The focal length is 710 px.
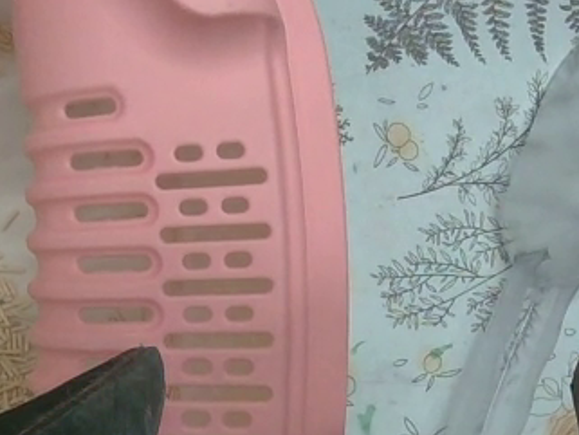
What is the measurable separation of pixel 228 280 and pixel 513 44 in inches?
7.52

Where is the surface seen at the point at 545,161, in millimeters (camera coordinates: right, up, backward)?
(106, 23, -286)

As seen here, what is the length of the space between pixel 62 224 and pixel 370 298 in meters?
0.140

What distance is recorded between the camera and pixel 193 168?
17.0cm

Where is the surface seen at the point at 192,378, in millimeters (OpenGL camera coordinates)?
(-23, -38, -169)

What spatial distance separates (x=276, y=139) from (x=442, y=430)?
166mm

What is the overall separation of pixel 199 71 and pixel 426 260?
0.148 m

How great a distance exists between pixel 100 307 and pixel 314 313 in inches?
2.06

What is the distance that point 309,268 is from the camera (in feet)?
0.600

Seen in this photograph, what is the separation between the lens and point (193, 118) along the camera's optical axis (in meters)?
0.170

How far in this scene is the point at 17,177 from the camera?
24.8 cm

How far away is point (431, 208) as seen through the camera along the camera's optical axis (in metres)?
0.287

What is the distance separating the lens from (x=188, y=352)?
0.555ft

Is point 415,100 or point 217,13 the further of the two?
point 415,100

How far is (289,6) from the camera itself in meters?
0.187

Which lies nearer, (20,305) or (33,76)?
(33,76)

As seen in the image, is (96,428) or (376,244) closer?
(96,428)

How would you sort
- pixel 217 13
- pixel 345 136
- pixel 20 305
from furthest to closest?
pixel 345 136 > pixel 20 305 > pixel 217 13

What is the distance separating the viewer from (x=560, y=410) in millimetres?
299

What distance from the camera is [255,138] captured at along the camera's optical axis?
173 mm

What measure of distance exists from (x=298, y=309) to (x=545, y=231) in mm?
141

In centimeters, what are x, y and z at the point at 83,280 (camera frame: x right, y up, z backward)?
(-4.7, -1.5, -17.0)

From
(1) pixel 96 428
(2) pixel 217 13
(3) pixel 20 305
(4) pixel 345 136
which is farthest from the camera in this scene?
(4) pixel 345 136
